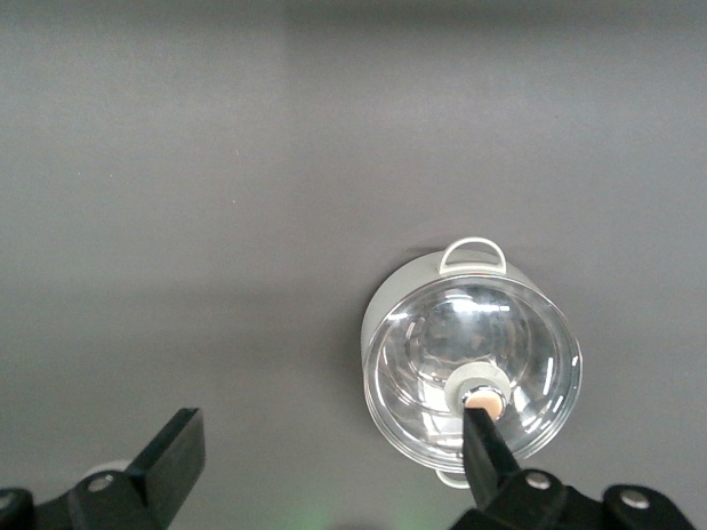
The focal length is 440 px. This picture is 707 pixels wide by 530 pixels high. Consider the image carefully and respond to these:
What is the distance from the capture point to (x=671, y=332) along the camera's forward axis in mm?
606

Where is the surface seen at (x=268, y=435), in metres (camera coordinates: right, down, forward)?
(-0.127, 0.256, 0.659)

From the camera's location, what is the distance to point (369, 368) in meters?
0.503

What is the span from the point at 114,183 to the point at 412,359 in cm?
45.5

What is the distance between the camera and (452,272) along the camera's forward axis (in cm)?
47.3

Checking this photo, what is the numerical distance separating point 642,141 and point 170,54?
594mm

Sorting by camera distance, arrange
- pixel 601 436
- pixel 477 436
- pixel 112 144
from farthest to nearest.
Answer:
pixel 601 436, pixel 112 144, pixel 477 436

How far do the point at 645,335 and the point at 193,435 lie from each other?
25.73 inches

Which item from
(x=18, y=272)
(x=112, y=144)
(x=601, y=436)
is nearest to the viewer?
(x=112, y=144)

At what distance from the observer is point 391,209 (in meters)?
0.576

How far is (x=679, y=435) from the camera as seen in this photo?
2.109 ft

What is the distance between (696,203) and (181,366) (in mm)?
729

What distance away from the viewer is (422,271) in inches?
20.22

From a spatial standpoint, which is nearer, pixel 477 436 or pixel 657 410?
pixel 477 436

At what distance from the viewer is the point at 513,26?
20.55 inches

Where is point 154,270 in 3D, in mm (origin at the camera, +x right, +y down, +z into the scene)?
(-272, 7, 602)

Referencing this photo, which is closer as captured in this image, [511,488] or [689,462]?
[511,488]

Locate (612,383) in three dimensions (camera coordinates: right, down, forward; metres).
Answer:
(0.371, 0.169, 0.626)

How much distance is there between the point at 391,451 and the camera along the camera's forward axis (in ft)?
2.169

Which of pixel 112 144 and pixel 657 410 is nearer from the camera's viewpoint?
pixel 112 144

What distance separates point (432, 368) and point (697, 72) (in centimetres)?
48.5

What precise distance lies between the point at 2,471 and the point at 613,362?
93.3 centimetres

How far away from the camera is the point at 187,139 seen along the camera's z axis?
561 millimetres
